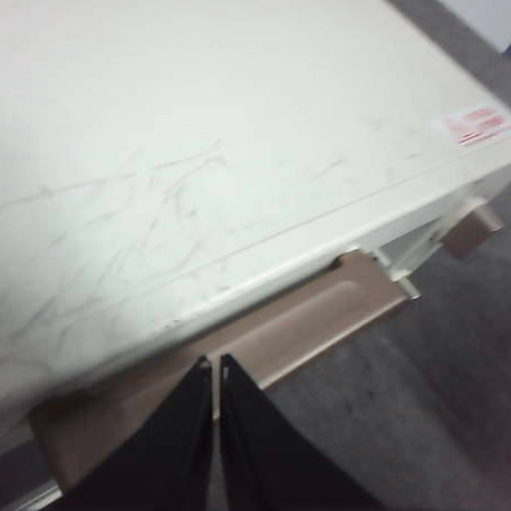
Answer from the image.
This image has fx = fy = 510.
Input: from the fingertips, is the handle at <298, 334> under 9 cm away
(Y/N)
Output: Y
